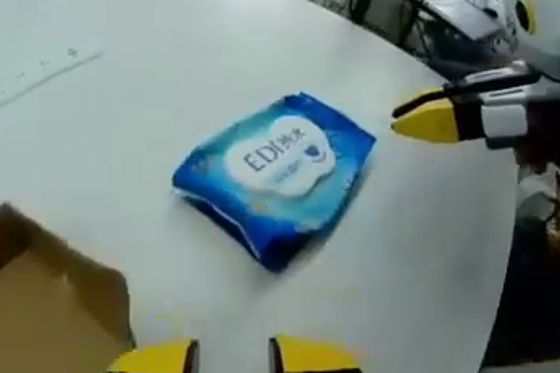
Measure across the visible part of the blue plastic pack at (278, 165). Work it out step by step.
Actual size ~ 12.1 cm
Edge pixels: (231, 125), (337, 217)
Size in the image = sqrt((337 - 231)**2 + (217 - 125)**2) = 140 px
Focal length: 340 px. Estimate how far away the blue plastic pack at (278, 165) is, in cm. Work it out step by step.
Distance = focal length * actual size / size in the image = 340 * 12.1 / 140 = 29.4 cm
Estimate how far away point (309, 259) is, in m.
0.274
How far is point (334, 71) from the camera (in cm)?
46.2
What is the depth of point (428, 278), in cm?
27.7
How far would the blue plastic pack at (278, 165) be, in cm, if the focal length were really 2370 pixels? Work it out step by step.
Distance = focal length * actual size / size in the image = 2370 * 12.1 / 140 = 204.8 cm
